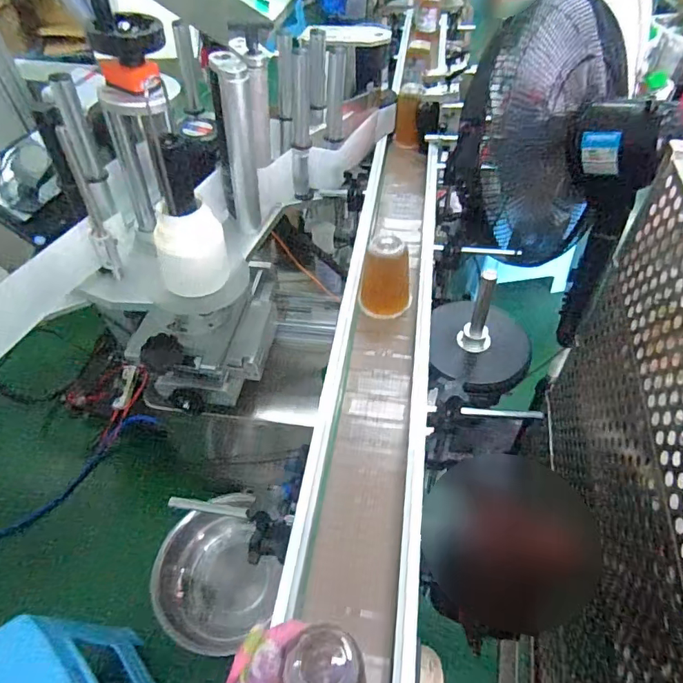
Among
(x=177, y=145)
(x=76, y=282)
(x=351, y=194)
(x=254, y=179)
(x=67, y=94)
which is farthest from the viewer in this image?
(x=351, y=194)

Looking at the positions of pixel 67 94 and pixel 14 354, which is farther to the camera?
pixel 14 354

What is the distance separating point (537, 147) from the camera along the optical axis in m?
0.819

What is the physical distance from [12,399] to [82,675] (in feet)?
3.466

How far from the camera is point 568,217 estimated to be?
2.824ft

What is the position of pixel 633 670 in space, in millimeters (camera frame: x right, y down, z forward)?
(277, 311, 455)

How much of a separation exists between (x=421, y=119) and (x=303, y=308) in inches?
21.49

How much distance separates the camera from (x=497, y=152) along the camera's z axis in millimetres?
854

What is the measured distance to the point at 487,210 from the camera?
2.862 feet

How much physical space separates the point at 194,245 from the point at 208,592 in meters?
1.127

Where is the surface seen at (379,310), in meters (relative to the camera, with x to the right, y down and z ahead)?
(0.065, -0.052, 0.800)

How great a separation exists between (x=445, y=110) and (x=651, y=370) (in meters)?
0.741

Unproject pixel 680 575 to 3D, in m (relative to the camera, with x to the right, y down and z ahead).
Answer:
(0.277, 0.190, 0.391)

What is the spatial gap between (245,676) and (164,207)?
54.6 cm

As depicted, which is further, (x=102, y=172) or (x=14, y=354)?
(x=14, y=354)

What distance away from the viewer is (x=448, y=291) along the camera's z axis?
88.1 cm

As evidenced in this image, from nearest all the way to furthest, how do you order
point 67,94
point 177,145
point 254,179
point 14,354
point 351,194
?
1. point 177,145
2. point 67,94
3. point 254,179
4. point 351,194
5. point 14,354

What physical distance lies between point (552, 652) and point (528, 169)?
30.00 inches

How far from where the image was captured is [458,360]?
2.278ft

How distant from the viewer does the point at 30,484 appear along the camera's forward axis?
169.6cm

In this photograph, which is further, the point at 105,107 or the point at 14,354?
the point at 14,354

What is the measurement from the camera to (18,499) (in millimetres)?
1669

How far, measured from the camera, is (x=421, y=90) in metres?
1.049
